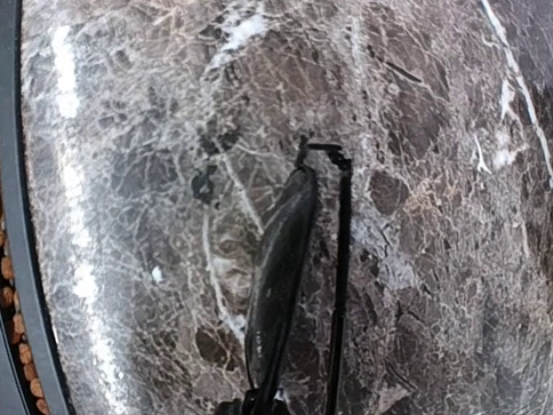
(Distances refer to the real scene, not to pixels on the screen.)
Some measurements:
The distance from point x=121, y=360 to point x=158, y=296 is 28 millimeters.
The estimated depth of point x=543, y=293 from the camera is 167 millimeters.
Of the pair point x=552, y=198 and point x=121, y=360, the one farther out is point x=552, y=198.
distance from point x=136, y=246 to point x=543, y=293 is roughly 192 millimeters
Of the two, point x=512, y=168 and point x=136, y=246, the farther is point x=512, y=168.
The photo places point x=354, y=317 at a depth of 142 millimeters.
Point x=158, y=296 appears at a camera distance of 125 millimeters.
